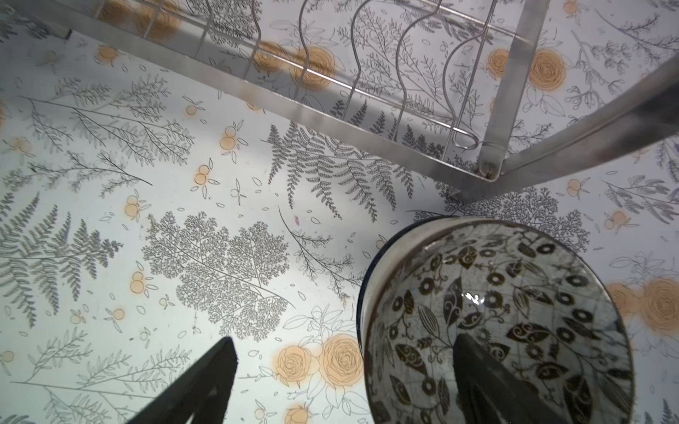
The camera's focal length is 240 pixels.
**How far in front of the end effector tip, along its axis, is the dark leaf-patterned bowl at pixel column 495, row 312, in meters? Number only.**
0.041

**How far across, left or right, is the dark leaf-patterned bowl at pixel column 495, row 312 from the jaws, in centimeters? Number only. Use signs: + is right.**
9.1

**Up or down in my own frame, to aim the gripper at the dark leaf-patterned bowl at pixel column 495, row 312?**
down

